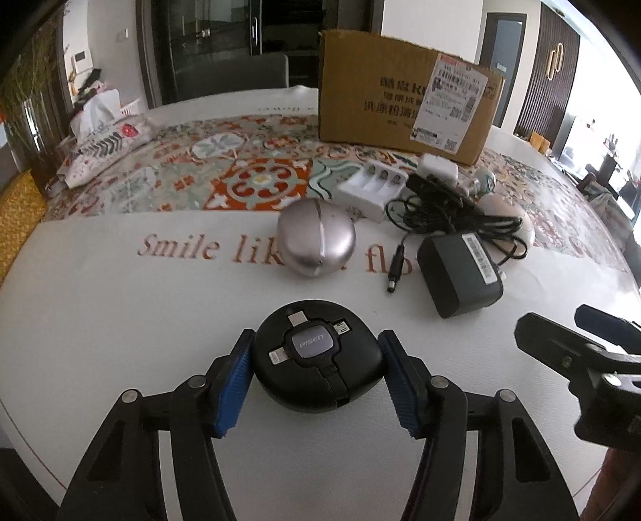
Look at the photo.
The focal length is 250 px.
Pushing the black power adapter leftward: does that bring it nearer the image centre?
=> yes
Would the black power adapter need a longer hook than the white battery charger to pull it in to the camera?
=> no
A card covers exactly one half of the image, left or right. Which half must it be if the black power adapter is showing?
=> left
